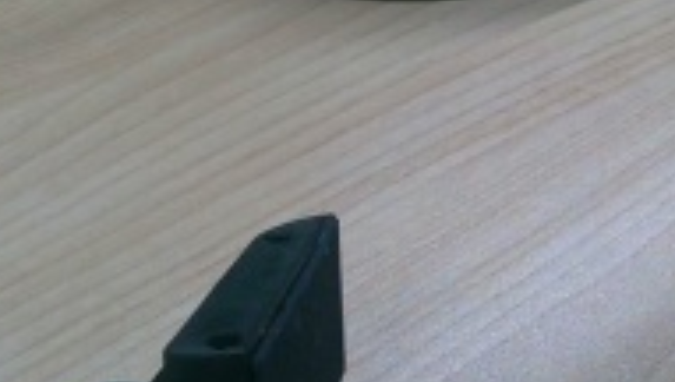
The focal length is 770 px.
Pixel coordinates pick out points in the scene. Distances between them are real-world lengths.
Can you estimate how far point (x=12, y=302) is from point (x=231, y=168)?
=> ~50 millimeters
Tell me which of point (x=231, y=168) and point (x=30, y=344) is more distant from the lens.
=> point (x=231, y=168)
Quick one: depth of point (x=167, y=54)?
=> ~205 millimeters
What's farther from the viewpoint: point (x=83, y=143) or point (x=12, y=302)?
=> point (x=83, y=143)
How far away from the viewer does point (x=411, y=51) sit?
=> ~197 millimeters
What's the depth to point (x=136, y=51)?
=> ~208 millimeters
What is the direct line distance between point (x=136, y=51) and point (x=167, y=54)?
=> ~9 millimeters
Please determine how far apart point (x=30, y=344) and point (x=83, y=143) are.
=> ~52 millimeters
